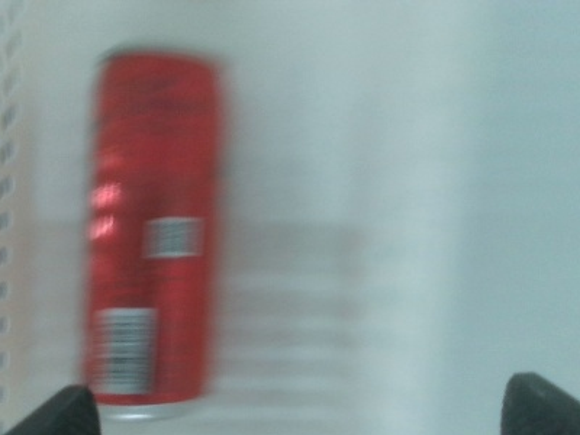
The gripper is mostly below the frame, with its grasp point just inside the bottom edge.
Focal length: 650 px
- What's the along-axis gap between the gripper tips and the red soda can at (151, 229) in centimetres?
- about 14 centimeters
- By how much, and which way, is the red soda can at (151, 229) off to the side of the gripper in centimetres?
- left: 5 centimeters
